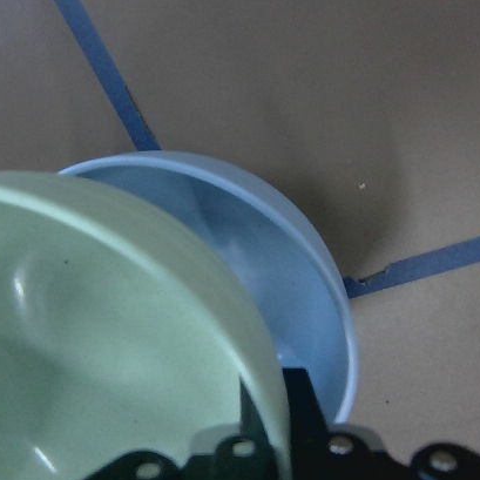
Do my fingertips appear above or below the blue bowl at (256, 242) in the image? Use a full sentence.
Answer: The fingertips appear below the blue bowl at (256, 242) in the image.
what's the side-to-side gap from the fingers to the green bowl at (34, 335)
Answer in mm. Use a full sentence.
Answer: Relative to the jaws, the side-to-side position of the green bowl at (34, 335) is 76 mm to the left.
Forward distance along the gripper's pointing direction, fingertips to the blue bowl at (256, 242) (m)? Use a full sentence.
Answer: Measured along the approach axis, the fingertips are short of the blue bowl at (256, 242) by 0.058 m.
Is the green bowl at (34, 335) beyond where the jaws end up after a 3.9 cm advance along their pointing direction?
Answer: no
